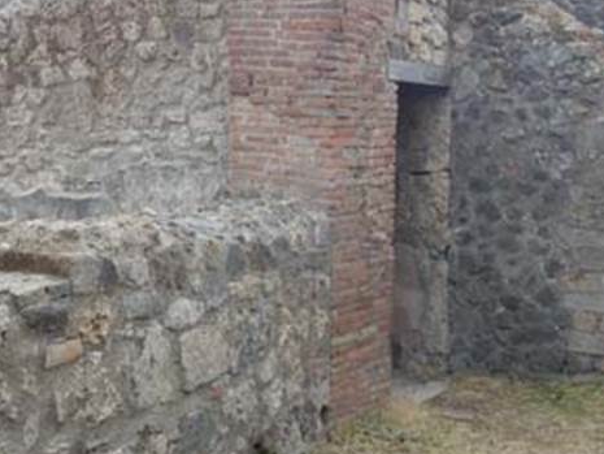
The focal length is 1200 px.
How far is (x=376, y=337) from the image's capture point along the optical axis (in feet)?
27.4

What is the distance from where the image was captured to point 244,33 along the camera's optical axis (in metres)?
7.80

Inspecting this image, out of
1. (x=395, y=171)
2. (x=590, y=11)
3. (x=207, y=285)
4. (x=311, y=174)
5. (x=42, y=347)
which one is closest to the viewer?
(x=42, y=347)

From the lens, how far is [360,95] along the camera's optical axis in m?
7.94

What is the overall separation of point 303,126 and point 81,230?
2.48 m

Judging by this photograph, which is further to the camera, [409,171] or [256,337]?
[409,171]

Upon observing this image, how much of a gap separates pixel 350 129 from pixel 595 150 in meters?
2.57

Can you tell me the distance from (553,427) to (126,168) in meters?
3.43

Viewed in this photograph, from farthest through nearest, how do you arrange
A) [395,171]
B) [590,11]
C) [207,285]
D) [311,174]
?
[590,11] → [395,171] → [311,174] → [207,285]

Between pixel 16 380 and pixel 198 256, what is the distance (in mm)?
1557

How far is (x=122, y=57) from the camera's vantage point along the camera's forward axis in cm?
828

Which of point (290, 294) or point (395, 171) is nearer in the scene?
point (290, 294)

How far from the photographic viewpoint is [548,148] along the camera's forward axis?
9645 millimetres

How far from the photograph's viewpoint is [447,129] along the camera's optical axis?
980 centimetres

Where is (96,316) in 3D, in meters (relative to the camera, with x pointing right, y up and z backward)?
(-0.92, -0.40, -5.33)

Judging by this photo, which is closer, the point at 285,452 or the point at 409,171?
the point at 285,452

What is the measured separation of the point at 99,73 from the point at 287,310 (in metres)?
2.37

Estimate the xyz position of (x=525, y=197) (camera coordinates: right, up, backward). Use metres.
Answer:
(1.80, 0.24, -9.71)

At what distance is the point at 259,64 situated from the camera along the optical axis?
7.77 meters

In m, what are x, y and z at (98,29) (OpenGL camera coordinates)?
(-1.42, 1.37, -8.39)

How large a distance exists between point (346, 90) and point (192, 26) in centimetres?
112

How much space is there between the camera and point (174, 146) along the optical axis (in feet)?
26.7

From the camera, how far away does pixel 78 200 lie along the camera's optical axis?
7.99 meters
